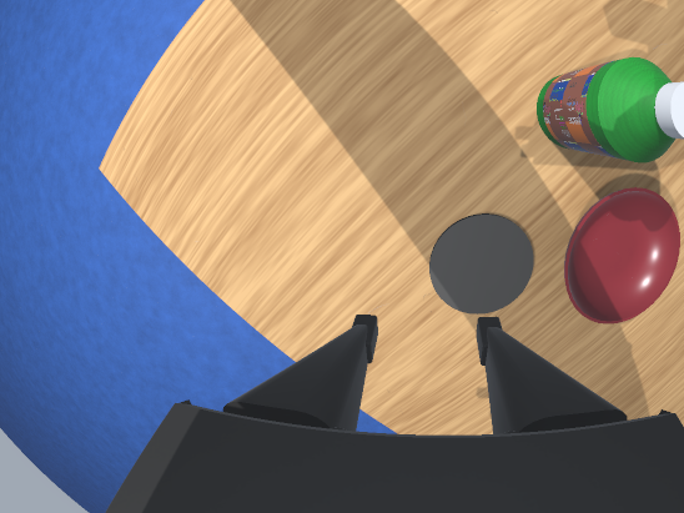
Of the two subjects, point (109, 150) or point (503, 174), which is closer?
point (503, 174)

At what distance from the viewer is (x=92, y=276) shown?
1.222 meters

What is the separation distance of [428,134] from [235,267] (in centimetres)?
21.2

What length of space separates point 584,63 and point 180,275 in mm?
1201

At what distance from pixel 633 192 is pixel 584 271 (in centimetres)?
8.8

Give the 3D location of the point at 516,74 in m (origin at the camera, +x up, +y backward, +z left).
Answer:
(0.147, -0.237, -0.133)

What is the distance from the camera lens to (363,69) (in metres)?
0.258

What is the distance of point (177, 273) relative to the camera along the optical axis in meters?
1.136

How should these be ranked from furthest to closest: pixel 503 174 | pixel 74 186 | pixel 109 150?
pixel 74 186, pixel 109 150, pixel 503 174

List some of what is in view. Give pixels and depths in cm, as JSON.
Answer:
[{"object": "bottle", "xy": [620, 110], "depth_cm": 13.7}, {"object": "bowl", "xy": [622, 255], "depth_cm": 26.6}, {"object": "coaster", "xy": [481, 263], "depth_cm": 29.3}]

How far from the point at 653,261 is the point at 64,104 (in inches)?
65.05

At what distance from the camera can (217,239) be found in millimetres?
329

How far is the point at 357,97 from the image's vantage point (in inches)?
10.49

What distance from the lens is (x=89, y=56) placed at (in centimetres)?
92.7

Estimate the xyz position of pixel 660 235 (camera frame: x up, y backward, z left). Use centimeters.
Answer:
(1.9, -24.1, -29.4)

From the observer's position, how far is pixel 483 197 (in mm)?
277

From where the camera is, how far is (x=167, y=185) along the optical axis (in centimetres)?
31.9
